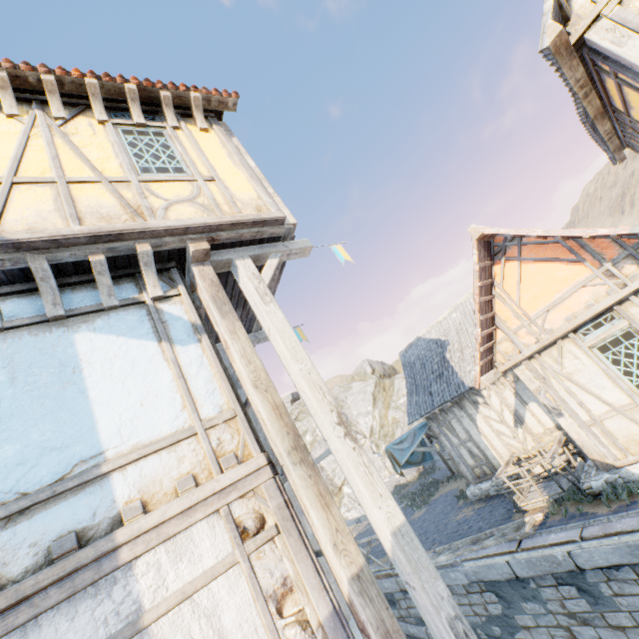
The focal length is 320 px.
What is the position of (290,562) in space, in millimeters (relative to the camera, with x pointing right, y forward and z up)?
(-268, 2908, -2213)

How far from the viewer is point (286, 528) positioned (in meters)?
3.04

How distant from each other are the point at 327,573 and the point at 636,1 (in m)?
9.88

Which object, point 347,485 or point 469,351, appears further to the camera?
point 347,485

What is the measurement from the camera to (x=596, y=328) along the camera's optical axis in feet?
23.3

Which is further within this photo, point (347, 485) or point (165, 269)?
point (347, 485)

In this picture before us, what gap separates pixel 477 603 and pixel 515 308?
749 cm

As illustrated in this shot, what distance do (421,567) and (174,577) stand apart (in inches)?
88.5

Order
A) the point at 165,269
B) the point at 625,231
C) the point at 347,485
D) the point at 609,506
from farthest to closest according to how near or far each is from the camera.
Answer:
1. the point at 347,485
2. the point at 609,506
3. the point at 625,231
4. the point at 165,269

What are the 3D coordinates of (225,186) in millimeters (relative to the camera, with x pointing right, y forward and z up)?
(-1442, 4883, 2037)

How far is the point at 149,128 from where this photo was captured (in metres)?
5.18

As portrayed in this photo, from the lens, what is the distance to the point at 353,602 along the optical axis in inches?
110

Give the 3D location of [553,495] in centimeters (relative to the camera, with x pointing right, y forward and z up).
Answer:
(614, 838, -462)

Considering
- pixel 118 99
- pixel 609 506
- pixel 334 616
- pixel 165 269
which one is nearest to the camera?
pixel 334 616

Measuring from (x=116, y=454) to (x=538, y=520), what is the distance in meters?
9.67

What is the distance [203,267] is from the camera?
14.3ft

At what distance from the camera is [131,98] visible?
504 cm

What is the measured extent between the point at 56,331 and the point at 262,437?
3.74 m

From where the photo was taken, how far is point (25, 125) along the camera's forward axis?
4.23 meters

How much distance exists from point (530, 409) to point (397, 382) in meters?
26.9

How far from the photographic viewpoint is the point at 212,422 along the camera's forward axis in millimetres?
3383

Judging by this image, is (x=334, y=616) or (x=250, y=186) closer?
(x=334, y=616)

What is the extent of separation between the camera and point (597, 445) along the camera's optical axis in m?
7.34
